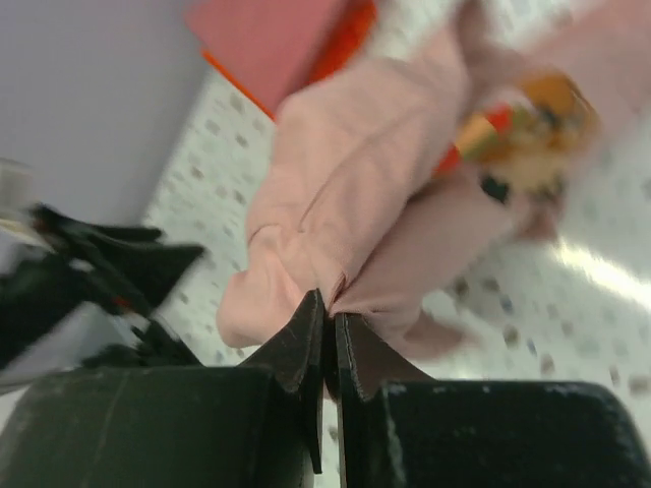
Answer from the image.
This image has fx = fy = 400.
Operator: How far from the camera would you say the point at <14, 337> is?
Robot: ~300mm
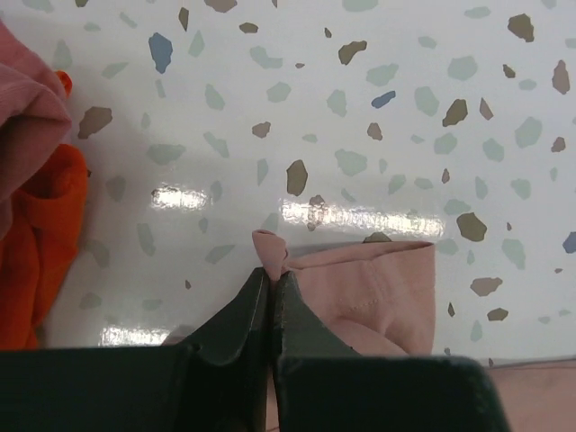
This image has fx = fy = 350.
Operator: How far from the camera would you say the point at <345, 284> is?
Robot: ~200mm
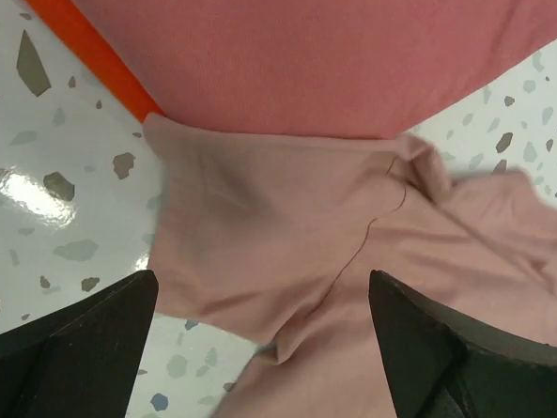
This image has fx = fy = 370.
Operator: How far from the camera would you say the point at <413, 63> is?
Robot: ~181mm
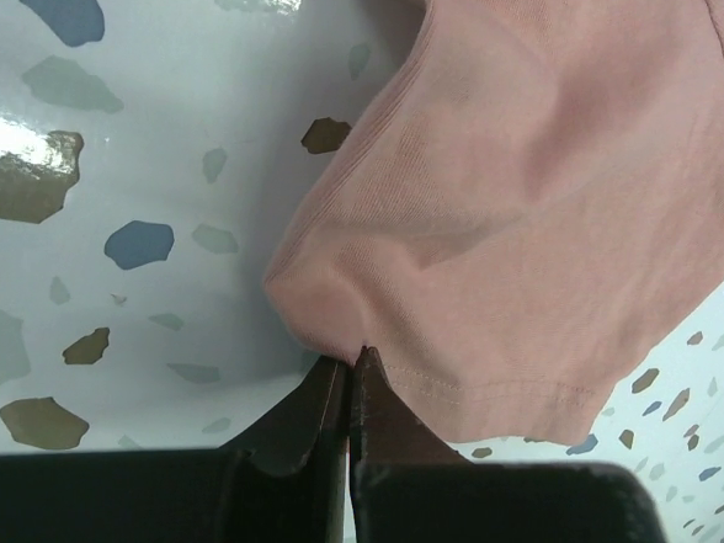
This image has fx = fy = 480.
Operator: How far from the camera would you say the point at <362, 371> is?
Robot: ~117mm
